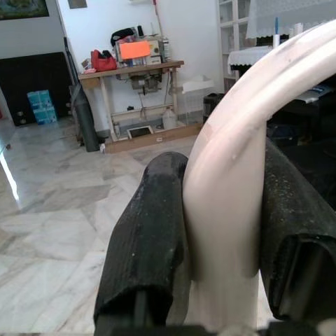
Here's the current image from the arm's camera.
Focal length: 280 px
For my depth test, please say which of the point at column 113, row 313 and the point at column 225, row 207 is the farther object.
point at column 113, row 313
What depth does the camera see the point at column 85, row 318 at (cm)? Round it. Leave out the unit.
100
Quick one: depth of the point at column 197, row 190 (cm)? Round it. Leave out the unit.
7
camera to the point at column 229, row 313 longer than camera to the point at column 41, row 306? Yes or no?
No.
